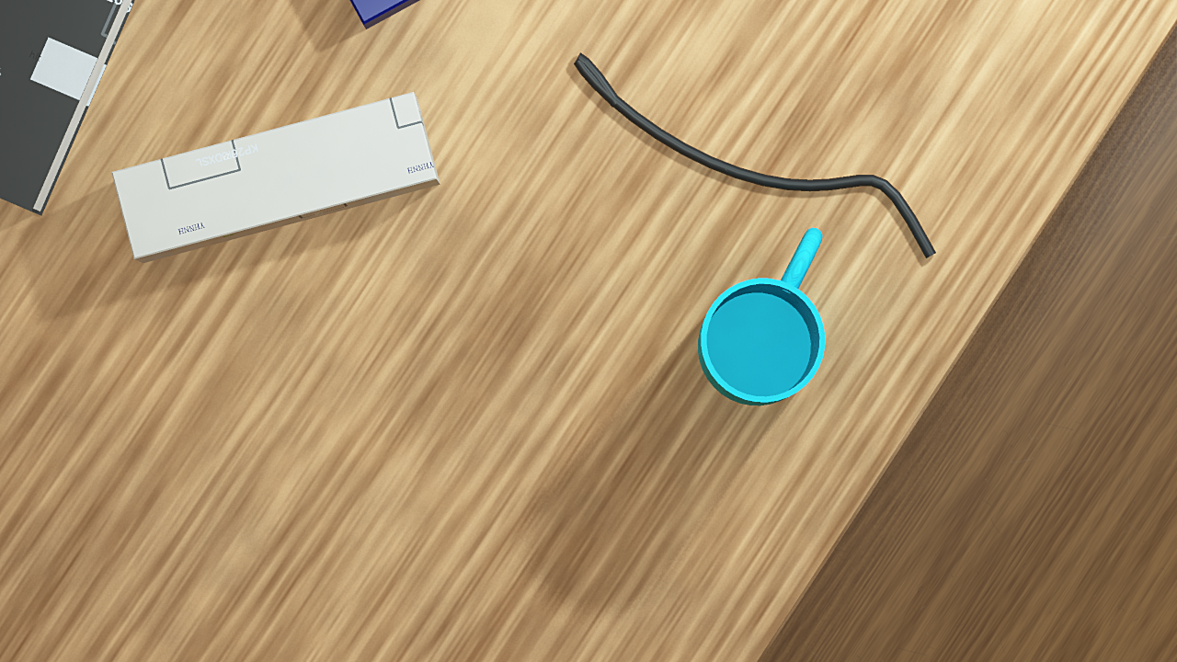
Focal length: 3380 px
Please tell me the depth of the box @ (275, 177) as seen from the camera. Report lengths in m.
=> 1.86
Say which is more distant from the camera: point (1152, 110) or point (144, 210).
=> point (1152, 110)
Point (789, 332) is how far from the camera (m)?
=> 1.88
Quick one: depth of the mug @ (764, 335) (m)?
=> 1.88
